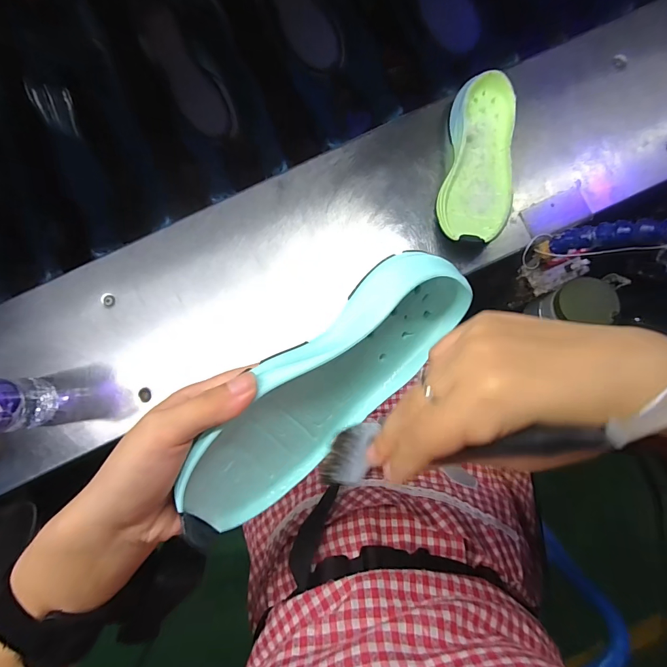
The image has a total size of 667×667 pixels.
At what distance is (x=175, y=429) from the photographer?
0.601ft

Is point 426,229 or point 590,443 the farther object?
point 426,229

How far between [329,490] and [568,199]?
1.580 ft

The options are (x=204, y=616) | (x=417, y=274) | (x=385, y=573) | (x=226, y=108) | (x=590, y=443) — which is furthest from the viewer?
(x=226, y=108)

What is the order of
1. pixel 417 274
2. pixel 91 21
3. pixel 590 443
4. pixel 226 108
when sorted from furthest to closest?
pixel 91 21, pixel 226 108, pixel 417 274, pixel 590 443

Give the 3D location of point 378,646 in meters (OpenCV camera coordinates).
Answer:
(0.027, 0.185, 0.221)

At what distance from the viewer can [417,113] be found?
0.519 m

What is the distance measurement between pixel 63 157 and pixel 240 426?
1.904 ft

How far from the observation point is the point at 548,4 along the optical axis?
0.576 metres

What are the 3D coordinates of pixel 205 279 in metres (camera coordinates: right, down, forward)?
(-0.173, -0.072, 0.501)

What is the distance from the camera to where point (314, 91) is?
566 millimetres

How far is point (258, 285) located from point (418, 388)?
368 millimetres

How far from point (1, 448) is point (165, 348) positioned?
251 millimetres

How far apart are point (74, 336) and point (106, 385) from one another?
7.8cm

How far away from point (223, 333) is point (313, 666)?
14.50 inches

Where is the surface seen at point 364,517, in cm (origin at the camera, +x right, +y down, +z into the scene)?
(2.7, 16.1, 32.7)

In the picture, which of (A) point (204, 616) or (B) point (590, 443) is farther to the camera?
(A) point (204, 616)

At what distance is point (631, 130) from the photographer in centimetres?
51.4

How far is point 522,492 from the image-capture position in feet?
1.333

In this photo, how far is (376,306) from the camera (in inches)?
8.88

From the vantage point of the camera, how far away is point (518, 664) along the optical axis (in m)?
0.202

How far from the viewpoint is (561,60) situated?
1.736ft
